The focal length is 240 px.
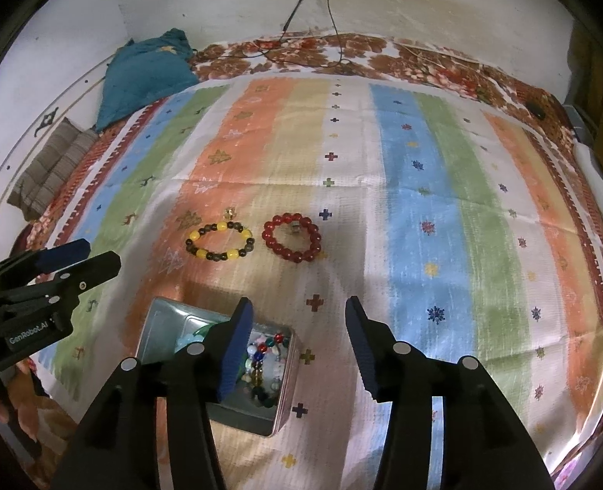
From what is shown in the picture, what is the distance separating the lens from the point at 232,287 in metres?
0.258

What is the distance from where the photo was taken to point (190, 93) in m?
0.548

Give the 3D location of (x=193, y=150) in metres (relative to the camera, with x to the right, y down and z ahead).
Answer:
(-0.205, -0.180, 0.392)

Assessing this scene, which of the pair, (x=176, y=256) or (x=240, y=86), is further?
(x=240, y=86)

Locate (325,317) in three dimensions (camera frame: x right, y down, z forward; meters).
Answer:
(0.024, 0.074, 0.235)

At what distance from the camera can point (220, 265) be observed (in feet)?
0.897

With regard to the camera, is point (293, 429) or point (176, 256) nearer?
point (293, 429)

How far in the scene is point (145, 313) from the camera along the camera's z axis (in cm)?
23.8

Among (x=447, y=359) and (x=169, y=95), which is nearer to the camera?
(x=447, y=359)

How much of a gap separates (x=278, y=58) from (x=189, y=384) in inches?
32.90

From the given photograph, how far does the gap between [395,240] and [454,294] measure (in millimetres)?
99

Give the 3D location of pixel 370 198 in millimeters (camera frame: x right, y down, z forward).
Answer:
(92, -62, 304)

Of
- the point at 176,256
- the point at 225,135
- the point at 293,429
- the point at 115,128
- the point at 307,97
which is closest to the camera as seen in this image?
the point at 293,429

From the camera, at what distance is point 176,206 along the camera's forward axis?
0.324 metres

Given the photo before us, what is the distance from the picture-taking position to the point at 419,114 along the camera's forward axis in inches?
16.39

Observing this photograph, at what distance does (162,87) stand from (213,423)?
2.823ft

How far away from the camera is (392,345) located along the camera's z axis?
7.8 centimetres

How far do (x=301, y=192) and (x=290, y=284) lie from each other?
13.0cm

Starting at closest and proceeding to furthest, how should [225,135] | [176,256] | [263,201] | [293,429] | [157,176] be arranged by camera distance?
[293,429], [176,256], [263,201], [157,176], [225,135]

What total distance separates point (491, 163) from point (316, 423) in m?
0.520

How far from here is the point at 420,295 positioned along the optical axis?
0.773 feet

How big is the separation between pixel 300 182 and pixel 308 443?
32.0 cm

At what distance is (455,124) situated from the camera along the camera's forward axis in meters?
0.401
